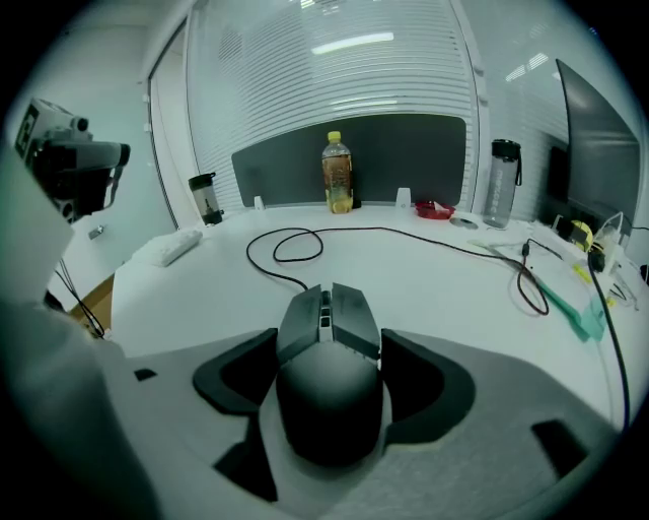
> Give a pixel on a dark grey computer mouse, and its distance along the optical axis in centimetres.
(331,377), 7.4 cm
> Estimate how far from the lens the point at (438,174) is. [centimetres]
~32.1 cm.
